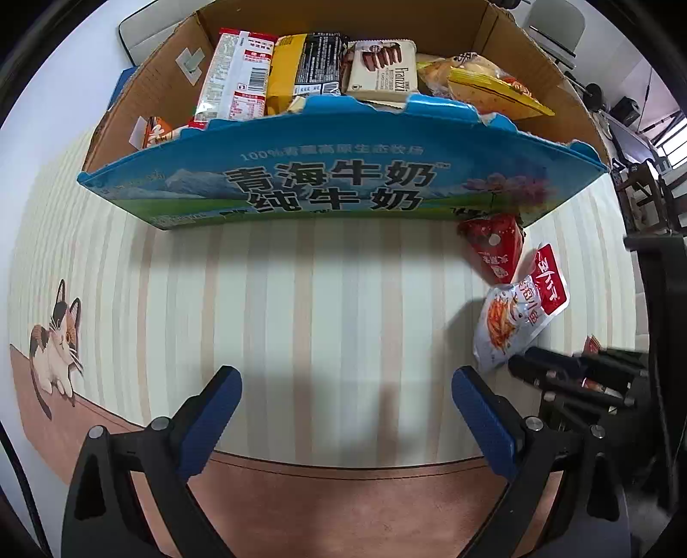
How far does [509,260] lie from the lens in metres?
0.176

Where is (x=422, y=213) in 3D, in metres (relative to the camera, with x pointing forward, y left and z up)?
(0.191, -0.060, 0.060)

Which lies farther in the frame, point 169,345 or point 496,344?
point 169,345

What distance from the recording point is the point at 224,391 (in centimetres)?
9.4

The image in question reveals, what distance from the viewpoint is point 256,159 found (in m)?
0.112

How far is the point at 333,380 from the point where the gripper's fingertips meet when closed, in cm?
7.1

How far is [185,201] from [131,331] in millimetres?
156

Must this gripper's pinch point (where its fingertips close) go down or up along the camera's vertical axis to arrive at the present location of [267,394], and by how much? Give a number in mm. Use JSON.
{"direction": "down", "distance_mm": 47}

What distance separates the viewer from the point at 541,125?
0.130m

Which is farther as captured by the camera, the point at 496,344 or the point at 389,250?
the point at 389,250

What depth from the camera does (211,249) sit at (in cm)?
20.8

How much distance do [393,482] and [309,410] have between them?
101 millimetres

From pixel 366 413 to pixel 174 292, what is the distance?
0.197 metres

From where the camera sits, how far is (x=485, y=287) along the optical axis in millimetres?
199

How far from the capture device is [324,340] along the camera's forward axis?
0.197m

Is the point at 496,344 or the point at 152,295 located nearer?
the point at 496,344

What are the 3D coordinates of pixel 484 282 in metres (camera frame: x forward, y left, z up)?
(0.200, -0.117, 0.008)

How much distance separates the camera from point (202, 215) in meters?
0.182

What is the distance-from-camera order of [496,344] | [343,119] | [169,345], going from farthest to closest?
[169,345] > [496,344] > [343,119]

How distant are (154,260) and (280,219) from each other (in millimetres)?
137

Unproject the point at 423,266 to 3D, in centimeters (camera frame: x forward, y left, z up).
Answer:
(20.2, -6.3, 1.9)

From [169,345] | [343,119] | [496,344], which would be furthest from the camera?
[169,345]

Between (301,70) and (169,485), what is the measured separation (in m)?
0.293

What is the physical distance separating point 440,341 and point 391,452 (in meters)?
0.100

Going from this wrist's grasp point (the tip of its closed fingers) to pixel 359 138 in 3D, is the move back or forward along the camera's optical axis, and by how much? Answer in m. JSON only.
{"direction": "back", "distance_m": 0.032}

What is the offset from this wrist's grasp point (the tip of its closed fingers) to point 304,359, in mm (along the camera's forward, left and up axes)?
(65, 30, -17)

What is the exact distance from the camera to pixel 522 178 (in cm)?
11.5
